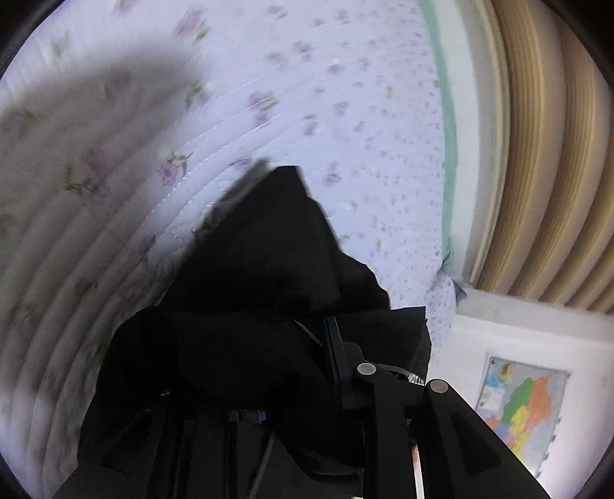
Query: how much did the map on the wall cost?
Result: i can't tell what the map cost from a photo.
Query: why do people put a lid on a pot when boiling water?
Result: the lid traps heat so the water boils faster.
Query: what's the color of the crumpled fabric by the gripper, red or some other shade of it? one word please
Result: black
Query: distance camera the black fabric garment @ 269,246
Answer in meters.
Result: 0.134m
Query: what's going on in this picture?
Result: a dark gripper is at a bunched-up black cloth on a pale, flower-patterned quilted surface, with a colorful map on the wall and ribbed beige panels off to the side.
